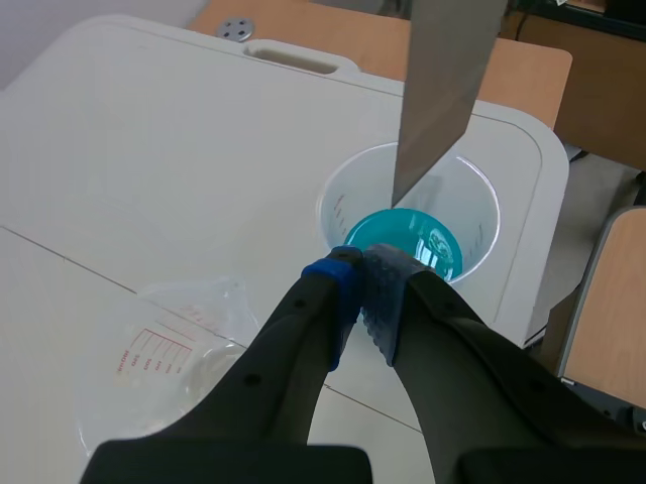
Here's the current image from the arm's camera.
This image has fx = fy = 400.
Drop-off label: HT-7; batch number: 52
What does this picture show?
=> A dark gripper with blue and grey tips reaches over a white board, where one clear cup has something teal in it and another clear container lies on its side.
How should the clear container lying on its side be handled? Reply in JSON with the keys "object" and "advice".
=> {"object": "clear container lying on its side", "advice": "Grip it gently so the thin wall doesn't bend, and turn it upright before putting anything in it."}
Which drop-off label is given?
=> The drop-off label is HT-7.
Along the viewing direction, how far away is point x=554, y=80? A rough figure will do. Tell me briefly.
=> About 0.63 meters.
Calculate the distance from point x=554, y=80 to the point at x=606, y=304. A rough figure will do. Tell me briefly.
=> I get 0.37 meters.
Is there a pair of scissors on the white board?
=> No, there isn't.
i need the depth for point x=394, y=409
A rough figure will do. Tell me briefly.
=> Its depth is about 0.24 meters.
